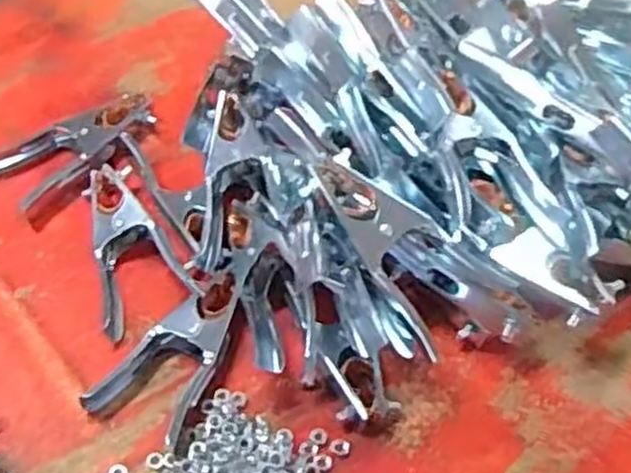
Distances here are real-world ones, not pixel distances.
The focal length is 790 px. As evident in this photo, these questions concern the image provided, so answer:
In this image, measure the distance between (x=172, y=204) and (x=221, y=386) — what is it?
0.579 ft

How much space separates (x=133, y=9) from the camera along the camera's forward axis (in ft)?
2.843

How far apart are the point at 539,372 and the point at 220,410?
0.249 m

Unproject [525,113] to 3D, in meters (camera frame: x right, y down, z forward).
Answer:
(0.161, -0.094, 0.663)

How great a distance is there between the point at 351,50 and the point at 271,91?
0.072 meters

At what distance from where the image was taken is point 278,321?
632mm

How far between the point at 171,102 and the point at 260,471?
397 millimetres

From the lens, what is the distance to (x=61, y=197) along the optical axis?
68.2 centimetres

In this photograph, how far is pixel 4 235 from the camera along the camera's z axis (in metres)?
0.663

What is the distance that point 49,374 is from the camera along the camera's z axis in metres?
0.584

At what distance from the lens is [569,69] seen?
2.314 ft

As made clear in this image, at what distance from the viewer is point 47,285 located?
2.086 feet

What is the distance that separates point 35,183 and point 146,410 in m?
0.254

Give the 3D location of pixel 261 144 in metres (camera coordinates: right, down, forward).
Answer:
(-0.047, -0.076, 0.680)

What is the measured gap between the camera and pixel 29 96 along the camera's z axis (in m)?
0.772

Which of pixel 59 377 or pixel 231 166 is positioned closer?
pixel 59 377

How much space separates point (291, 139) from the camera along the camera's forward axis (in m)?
0.650

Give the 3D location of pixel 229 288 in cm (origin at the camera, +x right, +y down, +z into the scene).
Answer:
(-7.0, 4.2, 63.4)

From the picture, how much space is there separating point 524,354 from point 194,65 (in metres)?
0.435
